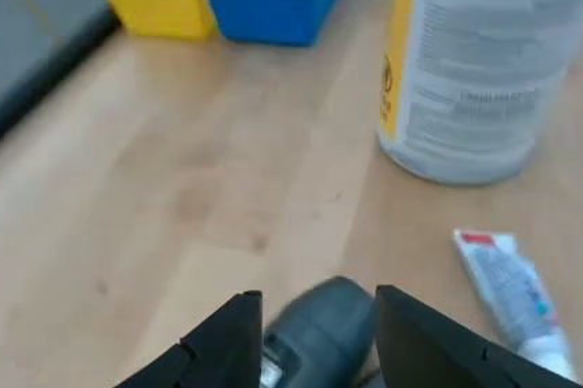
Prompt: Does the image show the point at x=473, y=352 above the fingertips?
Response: no

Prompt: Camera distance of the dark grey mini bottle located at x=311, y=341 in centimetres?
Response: 18.9 centimetres

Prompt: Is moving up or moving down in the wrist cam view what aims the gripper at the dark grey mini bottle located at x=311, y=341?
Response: down

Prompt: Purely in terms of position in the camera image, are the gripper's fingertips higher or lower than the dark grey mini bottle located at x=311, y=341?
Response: higher

